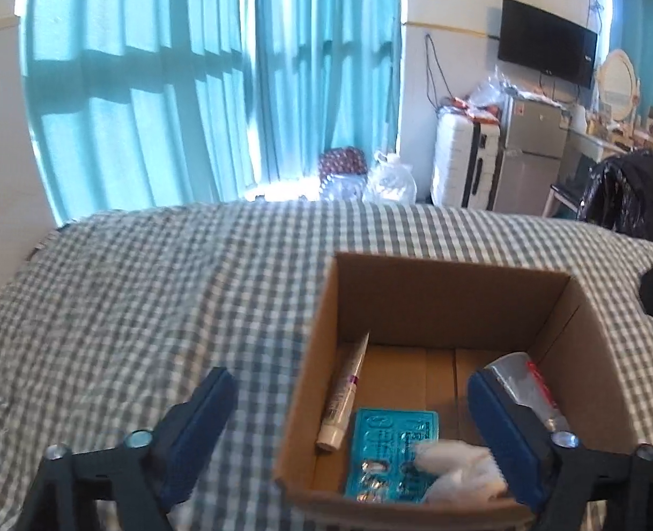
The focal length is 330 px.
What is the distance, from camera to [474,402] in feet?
0.322

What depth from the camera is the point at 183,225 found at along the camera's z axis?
1.668ft

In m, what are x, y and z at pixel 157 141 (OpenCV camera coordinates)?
(-0.598, -0.440, 0.998)

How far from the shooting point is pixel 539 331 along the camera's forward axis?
0.908ft

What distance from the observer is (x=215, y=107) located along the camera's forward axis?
1.406 meters

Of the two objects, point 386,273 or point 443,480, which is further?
point 386,273

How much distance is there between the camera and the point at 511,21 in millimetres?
1320

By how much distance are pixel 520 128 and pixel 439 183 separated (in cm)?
57.7

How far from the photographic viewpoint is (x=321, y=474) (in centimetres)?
22.6

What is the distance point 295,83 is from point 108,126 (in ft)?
4.633

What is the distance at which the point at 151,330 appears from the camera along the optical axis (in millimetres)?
340

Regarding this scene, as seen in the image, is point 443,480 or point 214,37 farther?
point 214,37

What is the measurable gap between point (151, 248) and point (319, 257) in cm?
26.9

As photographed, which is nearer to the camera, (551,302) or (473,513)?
(473,513)

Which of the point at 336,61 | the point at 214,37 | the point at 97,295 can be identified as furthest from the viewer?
the point at 336,61

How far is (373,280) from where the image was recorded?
27.4cm

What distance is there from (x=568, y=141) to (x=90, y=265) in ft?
7.875

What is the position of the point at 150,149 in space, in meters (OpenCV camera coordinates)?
(-0.604, -0.397, 0.965)

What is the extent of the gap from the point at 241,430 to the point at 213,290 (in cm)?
17.3

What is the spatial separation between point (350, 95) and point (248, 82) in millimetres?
659

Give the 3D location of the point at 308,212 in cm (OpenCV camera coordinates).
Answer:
(-2.8, -8.0, 49.1)

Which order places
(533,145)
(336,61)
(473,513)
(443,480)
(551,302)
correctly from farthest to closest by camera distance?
(336,61) > (533,145) > (551,302) > (443,480) > (473,513)

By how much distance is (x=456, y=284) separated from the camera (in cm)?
26.2
